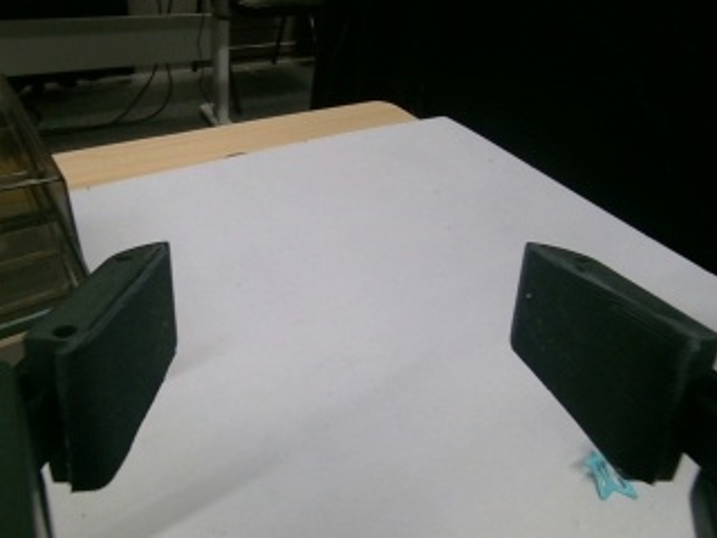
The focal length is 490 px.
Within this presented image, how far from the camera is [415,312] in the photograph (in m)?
0.32

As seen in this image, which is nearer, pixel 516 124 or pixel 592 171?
pixel 592 171

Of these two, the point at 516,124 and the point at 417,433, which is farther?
the point at 516,124

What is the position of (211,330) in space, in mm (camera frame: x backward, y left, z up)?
(-275, 85, -36)

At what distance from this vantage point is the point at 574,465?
0.26 m

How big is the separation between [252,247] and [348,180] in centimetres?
12.8

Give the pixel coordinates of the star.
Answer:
(610, 476)

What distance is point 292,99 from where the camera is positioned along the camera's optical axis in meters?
2.05

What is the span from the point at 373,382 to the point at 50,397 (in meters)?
0.22

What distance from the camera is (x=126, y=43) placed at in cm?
138.6

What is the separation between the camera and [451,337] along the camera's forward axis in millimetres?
309

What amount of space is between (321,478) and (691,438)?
17.7 centimetres

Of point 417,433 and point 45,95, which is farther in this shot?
point 45,95

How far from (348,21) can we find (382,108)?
2.723ft

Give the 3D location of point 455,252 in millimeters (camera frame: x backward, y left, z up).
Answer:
(-376, -73, 13)

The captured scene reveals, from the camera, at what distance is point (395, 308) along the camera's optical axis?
318 millimetres

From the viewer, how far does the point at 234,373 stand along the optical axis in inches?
10.12

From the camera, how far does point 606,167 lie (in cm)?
93.7
